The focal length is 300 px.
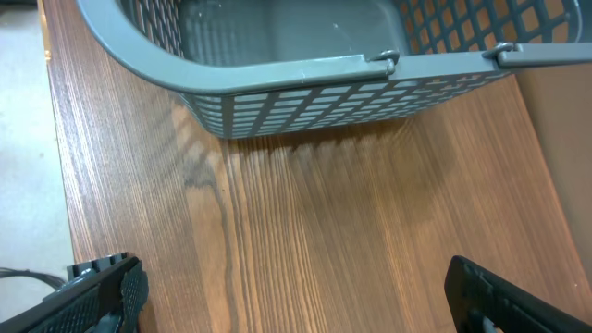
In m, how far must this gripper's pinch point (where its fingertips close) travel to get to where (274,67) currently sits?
0.12

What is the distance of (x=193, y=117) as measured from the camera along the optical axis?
435 mm

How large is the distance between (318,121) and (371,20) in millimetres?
259

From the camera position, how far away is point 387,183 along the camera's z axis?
48.8 cm

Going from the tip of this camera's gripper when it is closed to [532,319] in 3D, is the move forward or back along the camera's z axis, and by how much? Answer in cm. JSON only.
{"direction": "back", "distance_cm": 3.4}

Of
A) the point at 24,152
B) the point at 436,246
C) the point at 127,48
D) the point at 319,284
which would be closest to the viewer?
the point at 127,48

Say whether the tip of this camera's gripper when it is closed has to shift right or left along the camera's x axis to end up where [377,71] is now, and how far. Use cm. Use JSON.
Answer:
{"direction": "right", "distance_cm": 5.0}

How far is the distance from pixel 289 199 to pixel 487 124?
41.0 cm

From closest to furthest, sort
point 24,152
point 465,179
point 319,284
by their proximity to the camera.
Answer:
point 319,284 → point 465,179 → point 24,152

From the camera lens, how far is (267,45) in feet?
1.54

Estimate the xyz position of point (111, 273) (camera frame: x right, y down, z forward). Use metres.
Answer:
(-0.050, 0.028, 0.080)

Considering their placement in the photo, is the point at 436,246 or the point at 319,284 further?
the point at 436,246

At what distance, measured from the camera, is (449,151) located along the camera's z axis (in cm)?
53.0

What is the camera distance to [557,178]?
0.57m

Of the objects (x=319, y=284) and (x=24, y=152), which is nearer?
(x=319, y=284)

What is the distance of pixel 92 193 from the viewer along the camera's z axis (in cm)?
38.8

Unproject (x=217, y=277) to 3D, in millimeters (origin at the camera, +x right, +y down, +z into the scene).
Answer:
(-106, 149, 403)

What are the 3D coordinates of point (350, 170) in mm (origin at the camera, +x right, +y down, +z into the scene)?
(85, 5, 477)

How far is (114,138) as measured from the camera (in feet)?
1.33

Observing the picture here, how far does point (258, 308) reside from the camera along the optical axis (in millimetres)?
407

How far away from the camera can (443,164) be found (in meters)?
0.52

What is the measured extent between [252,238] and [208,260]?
0.07 metres

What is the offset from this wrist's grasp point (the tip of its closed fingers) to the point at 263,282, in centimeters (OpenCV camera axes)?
(-4.6, 12.6, 32.0)

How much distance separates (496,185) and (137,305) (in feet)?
2.00

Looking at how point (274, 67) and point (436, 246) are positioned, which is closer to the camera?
point (274, 67)

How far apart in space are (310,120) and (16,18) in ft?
4.62

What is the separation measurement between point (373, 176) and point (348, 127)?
3.52 inches
